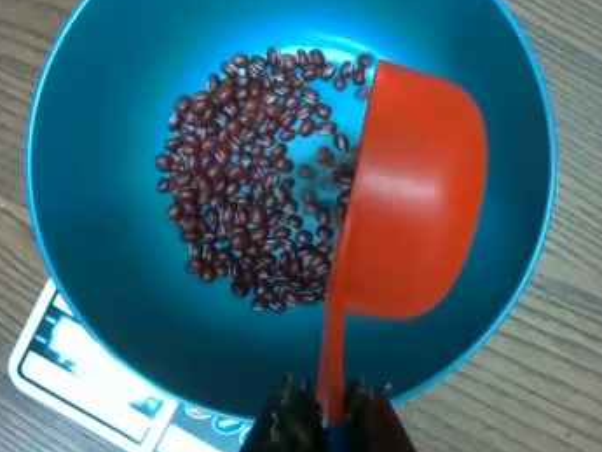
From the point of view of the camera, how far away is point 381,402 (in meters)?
0.08

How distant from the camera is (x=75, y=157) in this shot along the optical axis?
0.20 meters

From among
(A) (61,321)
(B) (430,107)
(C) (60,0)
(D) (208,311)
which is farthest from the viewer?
(C) (60,0)

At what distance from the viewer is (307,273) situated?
0.23m

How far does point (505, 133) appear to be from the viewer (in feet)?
0.63

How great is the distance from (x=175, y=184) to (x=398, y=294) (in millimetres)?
141

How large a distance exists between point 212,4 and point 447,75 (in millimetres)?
95

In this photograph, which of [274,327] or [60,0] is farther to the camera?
[60,0]

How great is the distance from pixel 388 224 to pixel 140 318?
121 mm

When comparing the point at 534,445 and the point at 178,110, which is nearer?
the point at 178,110

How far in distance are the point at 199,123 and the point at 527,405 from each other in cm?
20.3

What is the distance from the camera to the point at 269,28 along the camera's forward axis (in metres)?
0.23

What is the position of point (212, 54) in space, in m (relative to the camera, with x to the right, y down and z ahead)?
(-0.036, -0.071, 0.236)

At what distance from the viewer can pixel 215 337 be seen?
221mm

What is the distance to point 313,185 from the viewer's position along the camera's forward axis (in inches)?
9.23

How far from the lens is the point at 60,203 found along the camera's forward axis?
194 mm

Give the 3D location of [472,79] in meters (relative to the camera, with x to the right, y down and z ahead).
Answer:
(0.063, -0.054, 0.204)

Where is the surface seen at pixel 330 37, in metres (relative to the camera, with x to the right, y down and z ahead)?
(0.013, -0.079, 0.236)

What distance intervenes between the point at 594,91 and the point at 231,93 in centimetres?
17.8

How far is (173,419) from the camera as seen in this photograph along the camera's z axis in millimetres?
266

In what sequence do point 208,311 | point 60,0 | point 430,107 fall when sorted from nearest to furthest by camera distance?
point 430,107, point 208,311, point 60,0

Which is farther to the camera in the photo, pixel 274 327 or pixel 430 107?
pixel 274 327

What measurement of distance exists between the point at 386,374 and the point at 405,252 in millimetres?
86
